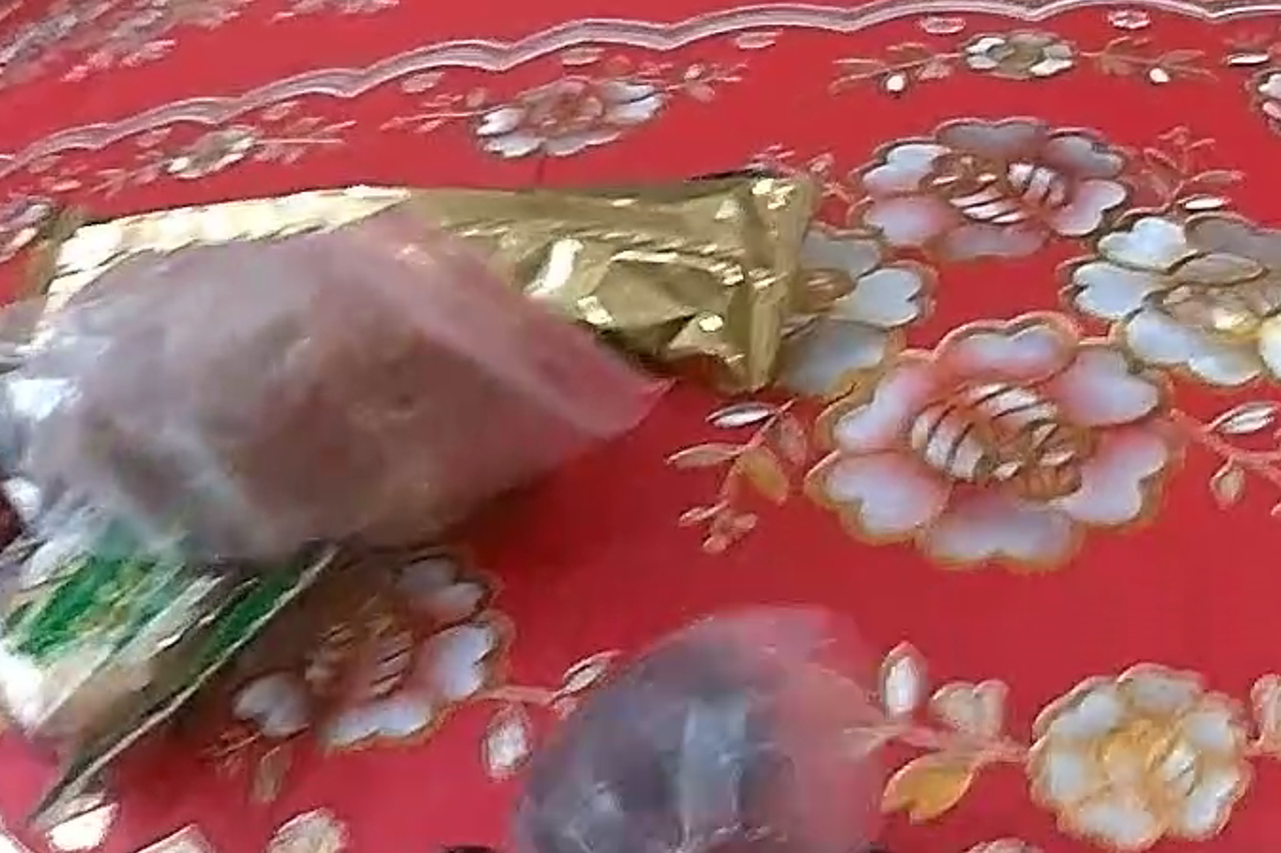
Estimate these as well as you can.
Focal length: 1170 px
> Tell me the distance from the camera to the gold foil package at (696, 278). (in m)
0.206 metres.
